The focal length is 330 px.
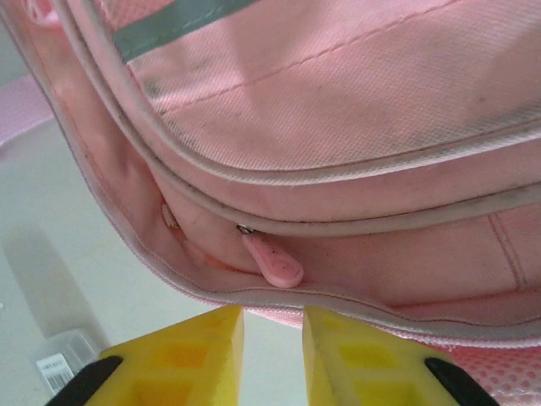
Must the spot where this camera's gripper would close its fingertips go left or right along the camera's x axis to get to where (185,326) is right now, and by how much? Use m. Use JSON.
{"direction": "left", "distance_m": 0.021}

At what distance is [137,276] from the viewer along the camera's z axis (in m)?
0.203

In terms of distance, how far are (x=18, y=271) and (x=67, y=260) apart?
0.043 m

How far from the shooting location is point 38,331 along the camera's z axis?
0.229 metres

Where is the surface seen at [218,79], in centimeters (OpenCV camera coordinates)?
(-1.5, -3.6, 9.8)

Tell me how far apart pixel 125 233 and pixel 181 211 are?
24mm

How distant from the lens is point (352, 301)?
0.388ft

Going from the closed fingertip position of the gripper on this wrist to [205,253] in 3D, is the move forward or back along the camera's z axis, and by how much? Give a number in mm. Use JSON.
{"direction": "forward", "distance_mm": 43}

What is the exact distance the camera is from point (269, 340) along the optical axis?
19.1 centimetres

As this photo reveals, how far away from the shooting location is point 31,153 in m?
0.203

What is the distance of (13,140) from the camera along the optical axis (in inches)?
8.05

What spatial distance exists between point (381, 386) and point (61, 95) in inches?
6.00

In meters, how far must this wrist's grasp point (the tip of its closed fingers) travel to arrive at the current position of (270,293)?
0.025

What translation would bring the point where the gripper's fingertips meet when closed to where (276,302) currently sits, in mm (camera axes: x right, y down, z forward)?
(1, 1, 22)

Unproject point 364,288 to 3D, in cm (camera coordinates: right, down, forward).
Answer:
(3.6, 3.1, 12.3)

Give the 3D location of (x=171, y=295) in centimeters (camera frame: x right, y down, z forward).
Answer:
(-5.9, 5.6, 20.0)

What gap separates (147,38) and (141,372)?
9.0cm

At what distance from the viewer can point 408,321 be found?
112 millimetres

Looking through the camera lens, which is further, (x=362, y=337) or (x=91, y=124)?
(x=91, y=124)

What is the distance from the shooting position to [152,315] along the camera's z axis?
0.675ft

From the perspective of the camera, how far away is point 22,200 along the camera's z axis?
212mm

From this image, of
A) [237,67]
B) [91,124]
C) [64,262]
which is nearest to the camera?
[237,67]

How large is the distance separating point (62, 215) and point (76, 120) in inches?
3.82

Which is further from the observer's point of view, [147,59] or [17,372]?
[17,372]

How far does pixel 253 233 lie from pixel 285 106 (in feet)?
0.173

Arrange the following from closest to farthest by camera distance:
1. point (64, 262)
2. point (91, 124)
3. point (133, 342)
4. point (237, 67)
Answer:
point (133, 342) → point (237, 67) → point (91, 124) → point (64, 262)
